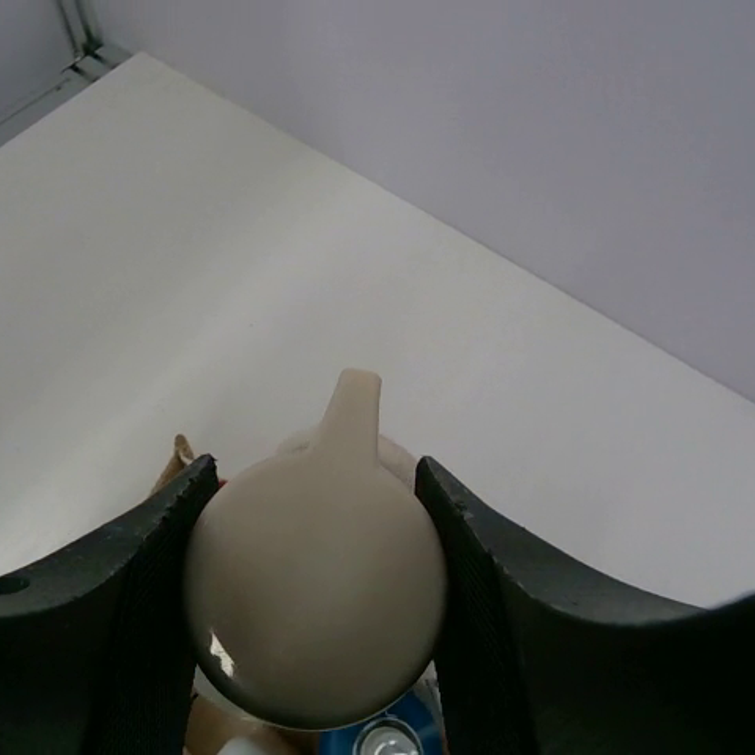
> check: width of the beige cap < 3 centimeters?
no
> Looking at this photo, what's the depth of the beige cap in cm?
10
